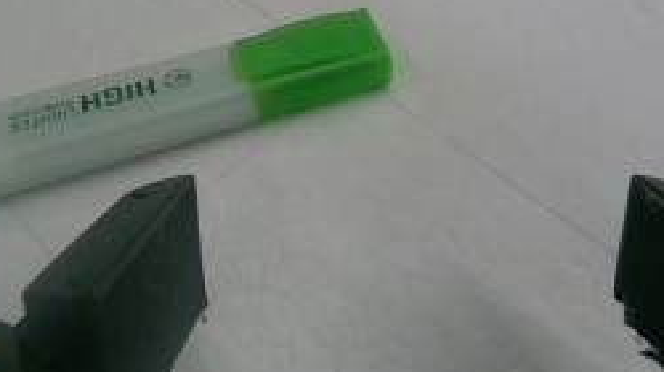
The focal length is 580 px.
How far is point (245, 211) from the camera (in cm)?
15.0
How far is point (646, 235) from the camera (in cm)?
8.9
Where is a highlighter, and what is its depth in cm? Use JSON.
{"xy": [160, 104], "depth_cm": 15.1}
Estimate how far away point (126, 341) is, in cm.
7.2
